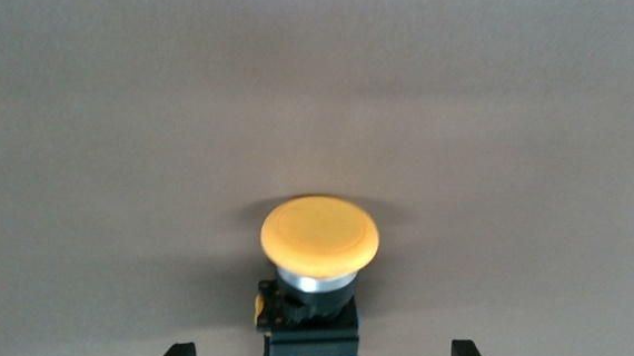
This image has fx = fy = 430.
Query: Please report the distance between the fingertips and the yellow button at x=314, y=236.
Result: 52 mm
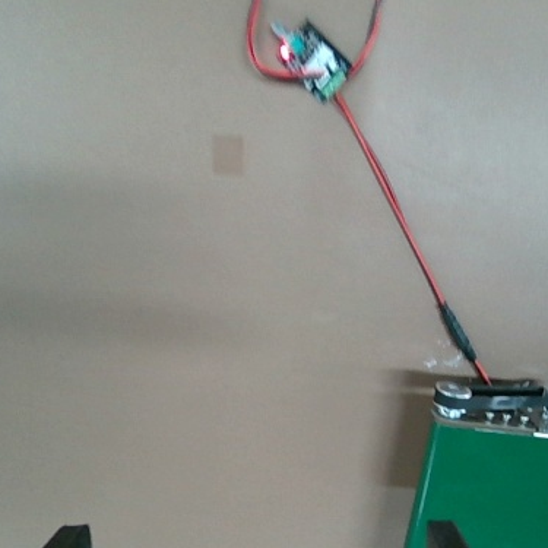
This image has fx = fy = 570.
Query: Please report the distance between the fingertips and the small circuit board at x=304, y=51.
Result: 363 mm
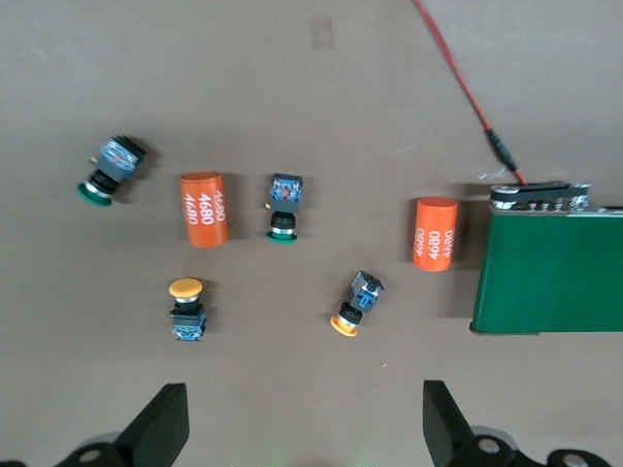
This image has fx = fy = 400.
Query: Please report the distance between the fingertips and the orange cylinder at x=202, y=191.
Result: 324 mm
